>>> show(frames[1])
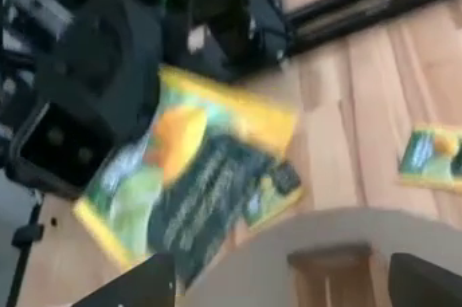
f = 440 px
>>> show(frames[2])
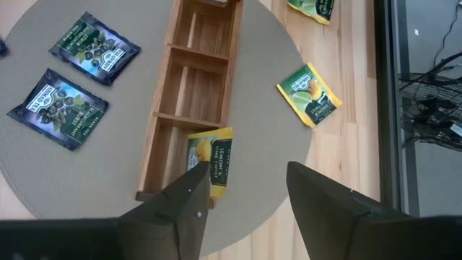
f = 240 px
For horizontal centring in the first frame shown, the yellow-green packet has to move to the left.
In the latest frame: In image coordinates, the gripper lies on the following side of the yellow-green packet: left.
